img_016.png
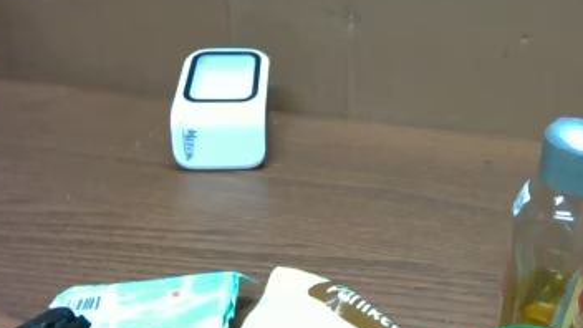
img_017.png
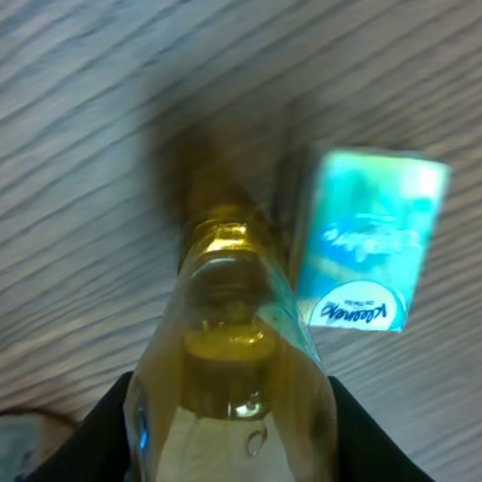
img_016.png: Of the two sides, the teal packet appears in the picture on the left.
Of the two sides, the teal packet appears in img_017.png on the right.
